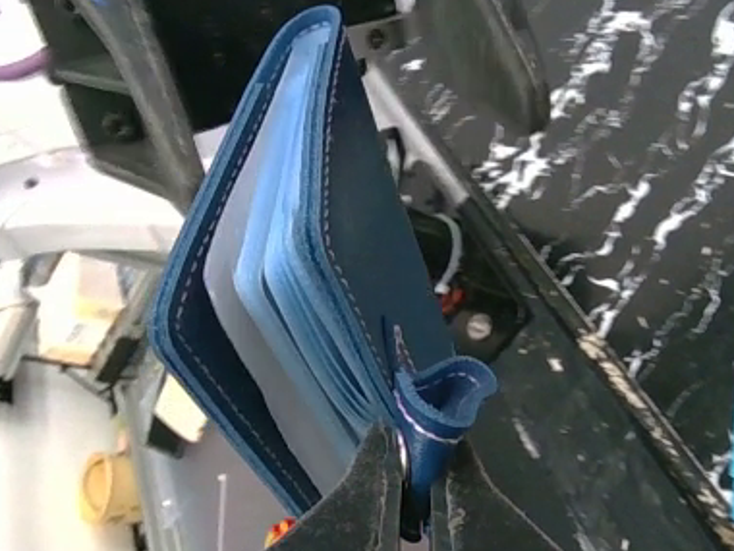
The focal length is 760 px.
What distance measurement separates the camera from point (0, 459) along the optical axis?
2.655 metres

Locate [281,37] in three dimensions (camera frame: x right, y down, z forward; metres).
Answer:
(-0.017, -0.046, 0.155)

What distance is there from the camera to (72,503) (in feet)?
8.818

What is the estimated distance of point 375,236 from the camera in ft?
0.466

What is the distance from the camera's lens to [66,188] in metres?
0.473

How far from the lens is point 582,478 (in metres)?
0.442

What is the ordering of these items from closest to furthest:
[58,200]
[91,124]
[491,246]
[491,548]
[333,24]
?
[491,548]
[333,24]
[91,124]
[58,200]
[491,246]

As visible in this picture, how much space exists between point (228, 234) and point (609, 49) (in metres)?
0.445

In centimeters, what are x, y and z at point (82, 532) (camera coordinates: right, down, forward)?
(-98.7, 89.3, 263.6)

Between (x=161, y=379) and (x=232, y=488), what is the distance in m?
0.189

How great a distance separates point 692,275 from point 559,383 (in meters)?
0.109

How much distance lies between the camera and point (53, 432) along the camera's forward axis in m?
2.829

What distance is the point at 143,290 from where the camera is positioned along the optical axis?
102.6cm

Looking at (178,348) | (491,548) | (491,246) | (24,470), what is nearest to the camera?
(491,548)

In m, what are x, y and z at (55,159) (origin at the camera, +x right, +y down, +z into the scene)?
(-0.187, -0.069, 0.477)

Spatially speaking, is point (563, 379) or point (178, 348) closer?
point (178, 348)

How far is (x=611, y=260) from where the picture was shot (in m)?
0.466

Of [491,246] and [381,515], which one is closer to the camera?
[381,515]

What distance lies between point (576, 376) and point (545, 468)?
6.2 cm

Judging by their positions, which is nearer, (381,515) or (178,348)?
(381,515)

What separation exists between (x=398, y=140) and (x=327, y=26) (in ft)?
1.718

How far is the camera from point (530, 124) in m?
0.162

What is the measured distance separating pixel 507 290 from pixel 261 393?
15.94 inches
